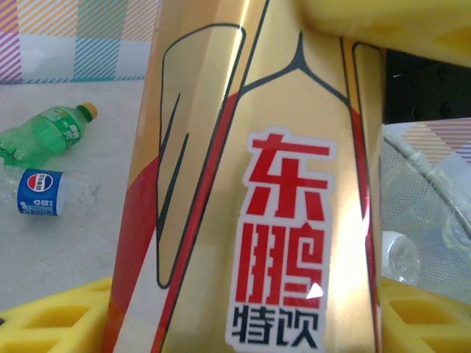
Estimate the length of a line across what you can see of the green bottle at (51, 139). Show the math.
Actual span ~ 6.1 cm
Endpoints: (39, 114), (59, 154)
Span in the image = sqrt((59 - 39)**2 + (154 - 114)**2) = 45 px
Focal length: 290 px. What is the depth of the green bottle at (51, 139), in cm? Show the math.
Distance from the camera = focal length * actual span / span in the image = 290 * 6.1 / 45 = 39.3 cm
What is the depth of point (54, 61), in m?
0.529
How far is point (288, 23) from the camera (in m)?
0.061
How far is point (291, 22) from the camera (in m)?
0.061
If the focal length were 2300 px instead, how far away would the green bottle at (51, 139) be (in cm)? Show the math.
Distance from the camera = focal length * actual span / span in the image = 2300 * 6.1 / 45 = 311.8 cm
